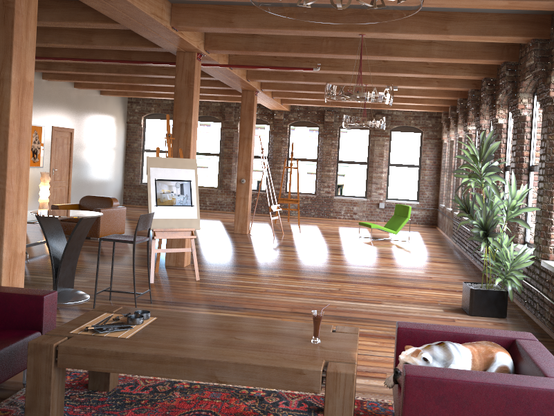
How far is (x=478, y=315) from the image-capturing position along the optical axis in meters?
6.80

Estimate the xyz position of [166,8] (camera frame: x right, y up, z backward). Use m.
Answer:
(-1.28, 2.31, -7.05)

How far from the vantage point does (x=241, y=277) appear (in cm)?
841

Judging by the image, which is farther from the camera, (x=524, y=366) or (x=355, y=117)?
(x=355, y=117)

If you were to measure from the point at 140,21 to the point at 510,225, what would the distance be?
5.43 m

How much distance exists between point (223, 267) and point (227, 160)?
9.39m

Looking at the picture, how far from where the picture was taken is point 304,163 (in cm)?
1797

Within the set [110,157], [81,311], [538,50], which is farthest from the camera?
[110,157]

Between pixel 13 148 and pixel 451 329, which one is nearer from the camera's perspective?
pixel 451 329

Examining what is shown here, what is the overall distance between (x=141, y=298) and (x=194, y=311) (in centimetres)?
78

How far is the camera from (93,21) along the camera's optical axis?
7.36 m

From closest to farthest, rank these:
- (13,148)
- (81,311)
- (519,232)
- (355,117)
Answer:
1. (13,148)
2. (81,311)
3. (519,232)
4. (355,117)

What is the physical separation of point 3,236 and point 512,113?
22.0 feet

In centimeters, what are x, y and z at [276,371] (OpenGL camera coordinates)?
(0, -83, -317)

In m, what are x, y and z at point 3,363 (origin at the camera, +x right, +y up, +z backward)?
(-1.65, -0.93, -3.82)

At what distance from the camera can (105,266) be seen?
8713 mm

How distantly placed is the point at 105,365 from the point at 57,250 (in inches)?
143

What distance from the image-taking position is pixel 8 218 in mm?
4539

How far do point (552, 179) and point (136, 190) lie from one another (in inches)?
555

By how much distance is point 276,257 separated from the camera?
10.3 m

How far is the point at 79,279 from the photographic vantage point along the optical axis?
25.2 feet

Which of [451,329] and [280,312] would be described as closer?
[451,329]

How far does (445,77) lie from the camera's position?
9740mm
